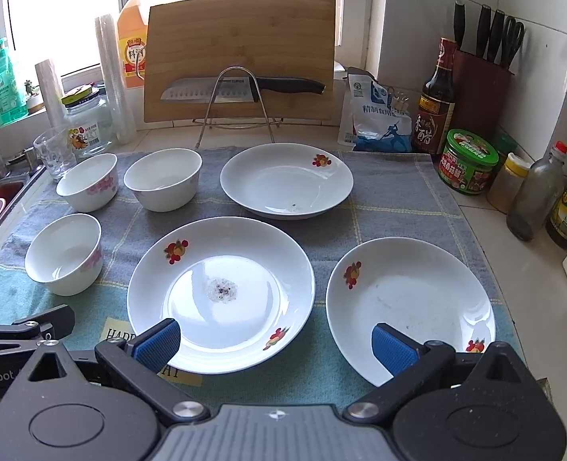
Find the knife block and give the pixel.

x=483, y=72

